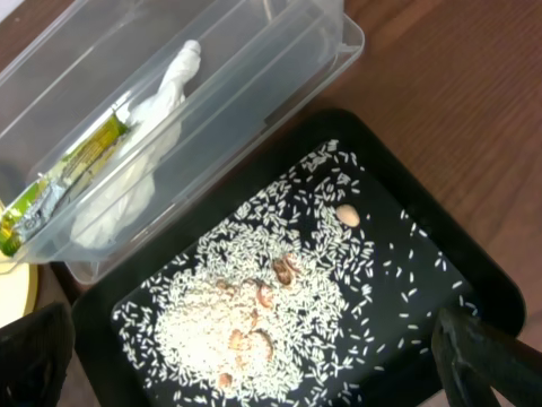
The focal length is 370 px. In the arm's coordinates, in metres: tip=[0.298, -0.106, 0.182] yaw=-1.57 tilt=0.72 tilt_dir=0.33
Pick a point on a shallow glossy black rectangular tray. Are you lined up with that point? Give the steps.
Shallow glossy black rectangular tray: pixel (401, 386)
Where the gripper would land if lowered vertically: (317, 309)
Offset right in the image: about 0.054 m
Offset up in the image: about -0.049 m
Image right, in the arm's axes = (cos(yaw), sin(yaw)) = (cos(-1.57), sin(-1.57)) = (0.001, -1.000)
Image up, in the arm's axes = (-sin(yaw), cos(yaw)) = (1.000, 0.001)
Move = offset right * image right + offset up * image up = 0.054 * (0.001, -1.000) + (-0.049) * (1.000, 0.001) = (-0.049, -0.054) m
New position = tip + move = (0.298, -0.106) + (-0.049, -0.054) = (0.249, -0.160) m
Distance to move = sqrt((-0.049)^2 + (-0.054)^2) = 0.073 m
Lined up (within 0.02 m)? 0.073 >= 0.02, so no
